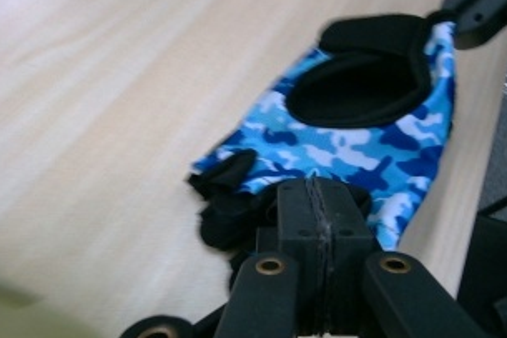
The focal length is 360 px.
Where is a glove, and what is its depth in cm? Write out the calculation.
Location: (346, 124)
Edges: (233, 131), (447, 131)
Apparent size = 447 - 233 = 214 px
Actual size ≈ 8.7 cm
Depth = focal length · actual size / apparent size = 360 · 8.7 / 214 = 14.6 cm
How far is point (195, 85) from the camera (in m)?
0.203
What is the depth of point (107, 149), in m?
0.179
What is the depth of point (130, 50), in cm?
21.7
